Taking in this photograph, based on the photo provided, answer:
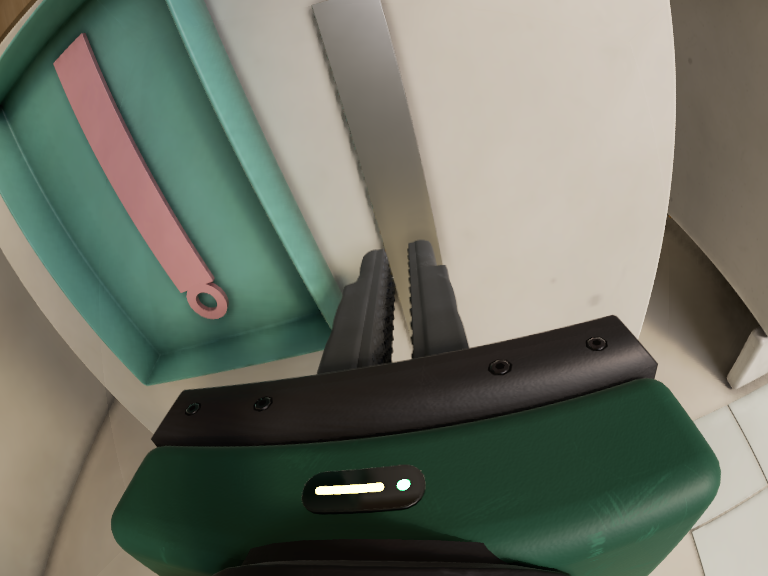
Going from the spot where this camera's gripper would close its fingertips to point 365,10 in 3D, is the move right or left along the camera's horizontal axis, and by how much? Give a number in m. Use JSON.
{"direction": "left", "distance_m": 0.018}

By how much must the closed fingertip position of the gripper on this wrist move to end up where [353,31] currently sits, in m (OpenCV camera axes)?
(-0.024, -0.118, -0.035)

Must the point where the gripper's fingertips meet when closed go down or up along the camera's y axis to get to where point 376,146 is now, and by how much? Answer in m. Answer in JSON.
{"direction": "up", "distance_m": 0.067}

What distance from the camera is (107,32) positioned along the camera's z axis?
0.134 metres

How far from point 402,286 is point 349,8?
0.572ft

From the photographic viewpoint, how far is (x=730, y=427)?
324mm

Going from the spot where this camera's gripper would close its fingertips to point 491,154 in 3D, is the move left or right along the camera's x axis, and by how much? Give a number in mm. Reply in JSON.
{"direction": "right", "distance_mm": 53}

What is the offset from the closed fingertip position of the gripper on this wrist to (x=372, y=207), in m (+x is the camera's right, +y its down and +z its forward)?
(-0.016, -0.038, 0.030)

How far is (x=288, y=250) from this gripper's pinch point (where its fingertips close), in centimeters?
6.0

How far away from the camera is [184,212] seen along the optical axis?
0.211 meters

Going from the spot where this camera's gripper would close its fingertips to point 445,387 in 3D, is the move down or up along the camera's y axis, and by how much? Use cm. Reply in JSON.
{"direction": "down", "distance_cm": 3.0}

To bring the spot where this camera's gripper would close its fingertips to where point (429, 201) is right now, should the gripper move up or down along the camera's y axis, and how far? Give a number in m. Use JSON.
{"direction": "up", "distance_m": 0.040}

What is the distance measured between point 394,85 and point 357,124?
0.096 ft

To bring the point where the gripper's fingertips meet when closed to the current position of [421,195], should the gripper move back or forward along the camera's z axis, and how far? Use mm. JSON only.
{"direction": "forward", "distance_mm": 21}

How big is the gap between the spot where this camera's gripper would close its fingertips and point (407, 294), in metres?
0.066

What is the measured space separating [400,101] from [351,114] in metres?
0.027

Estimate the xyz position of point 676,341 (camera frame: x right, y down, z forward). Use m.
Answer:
(0.500, 0.091, 0.475)

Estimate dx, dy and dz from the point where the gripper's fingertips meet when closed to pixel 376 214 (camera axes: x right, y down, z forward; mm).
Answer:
(-13, -33, 28)

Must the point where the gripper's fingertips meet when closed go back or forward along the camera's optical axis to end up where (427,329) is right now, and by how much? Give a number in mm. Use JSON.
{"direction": "back", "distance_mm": 81}

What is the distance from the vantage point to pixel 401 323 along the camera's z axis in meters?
0.272
